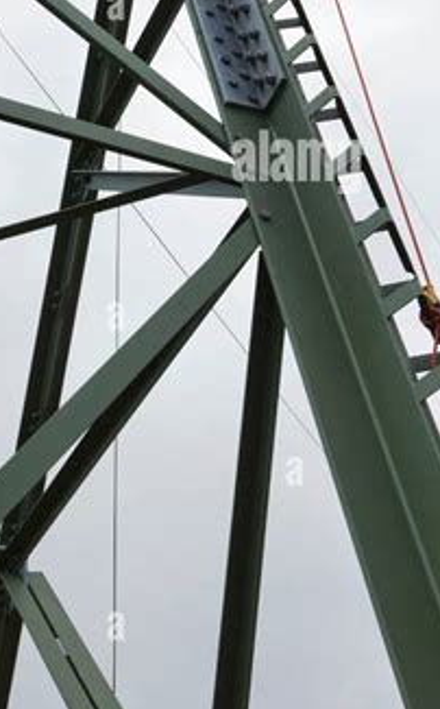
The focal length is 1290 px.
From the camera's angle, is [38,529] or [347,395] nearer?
[347,395]

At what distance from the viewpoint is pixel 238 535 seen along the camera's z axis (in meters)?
4.42

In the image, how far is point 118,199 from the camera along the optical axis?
459cm

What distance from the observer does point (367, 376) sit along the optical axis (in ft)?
12.5

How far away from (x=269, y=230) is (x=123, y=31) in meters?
1.93

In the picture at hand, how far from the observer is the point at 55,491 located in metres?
4.57

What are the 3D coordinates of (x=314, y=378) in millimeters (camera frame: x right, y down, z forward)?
(278, 68, 3802)

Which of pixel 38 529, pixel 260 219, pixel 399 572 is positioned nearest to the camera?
pixel 399 572

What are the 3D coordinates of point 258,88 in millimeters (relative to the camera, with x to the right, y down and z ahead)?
(132, -933, 4485)

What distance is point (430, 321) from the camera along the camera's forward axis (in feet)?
13.9

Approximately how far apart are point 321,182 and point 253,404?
774 mm

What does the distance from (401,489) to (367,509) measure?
0.37ft

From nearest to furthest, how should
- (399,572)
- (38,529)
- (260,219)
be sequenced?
(399,572) < (260,219) < (38,529)

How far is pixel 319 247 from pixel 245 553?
108cm

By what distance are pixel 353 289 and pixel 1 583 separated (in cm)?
236

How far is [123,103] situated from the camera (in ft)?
18.5

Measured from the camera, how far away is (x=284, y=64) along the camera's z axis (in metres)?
4.47

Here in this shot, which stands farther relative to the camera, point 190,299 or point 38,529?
point 38,529

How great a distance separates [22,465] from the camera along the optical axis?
3.63 metres

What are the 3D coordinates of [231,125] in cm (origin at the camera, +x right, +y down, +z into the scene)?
(4, -78, 438)

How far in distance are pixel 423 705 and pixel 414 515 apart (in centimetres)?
51

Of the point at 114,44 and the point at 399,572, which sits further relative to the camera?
the point at 114,44

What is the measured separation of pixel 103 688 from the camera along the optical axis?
531cm
